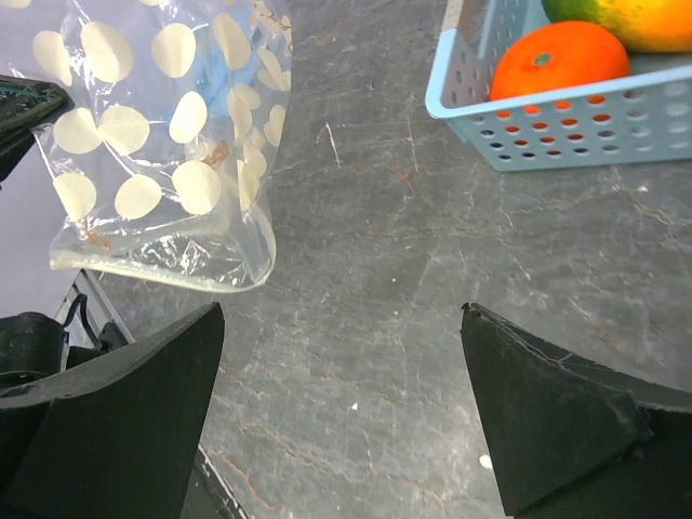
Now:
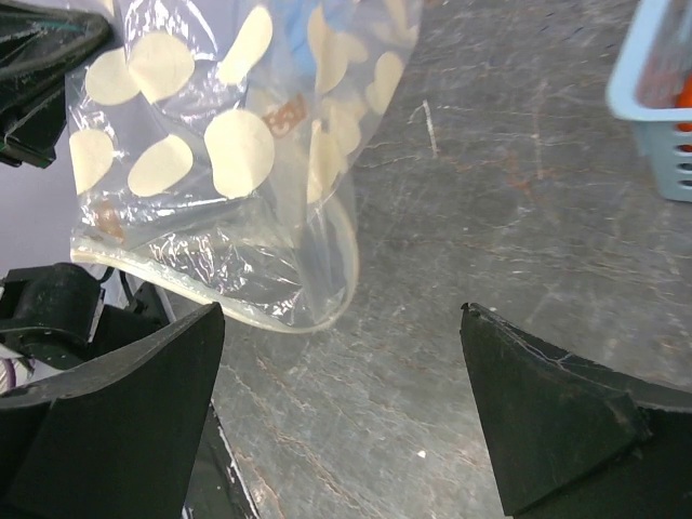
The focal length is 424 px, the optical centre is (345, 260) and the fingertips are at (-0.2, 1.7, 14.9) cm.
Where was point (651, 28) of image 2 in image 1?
[448, 51]
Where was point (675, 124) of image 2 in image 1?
[471, 117]
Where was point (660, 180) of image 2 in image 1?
[487, 157]
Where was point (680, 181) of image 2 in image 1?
[498, 156]
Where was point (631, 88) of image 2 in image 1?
[439, 95]
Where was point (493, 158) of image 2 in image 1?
[382, 161]
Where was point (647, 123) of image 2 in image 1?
[452, 119]
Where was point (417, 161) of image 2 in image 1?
[326, 173]
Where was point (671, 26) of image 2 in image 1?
[467, 47]
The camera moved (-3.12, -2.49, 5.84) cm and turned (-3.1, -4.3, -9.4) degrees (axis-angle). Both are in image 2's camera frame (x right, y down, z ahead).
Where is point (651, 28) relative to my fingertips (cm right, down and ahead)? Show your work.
Same point in image 1: (448, 51)
Lens distortion: small
With the camera's turn undone = (448, 51) rotated by (3.1, 4.3, 9.4) degrees = (523, 40)
Parallax in x = 523 − 651 = -128 px
Pixels from centre = 523 − 345 = 178 px
Depth = (focal length × move right − pixels from centre × move ahead) / parallax = (424 × (-3.12) − 178 × 5.84) / (-128) = (-1322.88 − 1039.52) / (-128) = -2362.4 / (-128) = 18.5 cm
Right of the camera ≈ 13.5 cm
Down from the camera ≈ -10.3 cm
Offset = (right, down, depth) − fingertips = (13.5, -10.3, 18.5) − (-0.2, 1.7, 14.9) = (13.7, -12.0, 3.6) cm
Would closing now pinch that exact spot? no
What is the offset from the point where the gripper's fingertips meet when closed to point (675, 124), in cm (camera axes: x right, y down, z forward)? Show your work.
Same point in image 1: (471, 117)
Lens distortion: small
With the camera's turn undone = (471, 117) rotated by (3.1, 4.3, 9.4) degrees = (534, 113)
Parallax in x = 534 − 675 = -141 px
Pixels from centre = 534 − 345 = 189 px
Depth = (focal length × move right − pixels from centre × move ahead) / parallax = (424 × (-3.12) − 189 × 5.84) / (-141) = (-1322.88 − 1103.76) / (-141) = -2426.64 / (-141) = 17.2 cm
Right of the camera ≈ 13.6 cm
Down from the camera ≈ -5.6 cm
Offset = (right, down, depth) − fingertips = (13.6, -5.6, 17.2) − (-0.2, 1.7, 14.9) = (13.8, -7.3, 2.3) cm
Would closing now pinch that exact spot? no
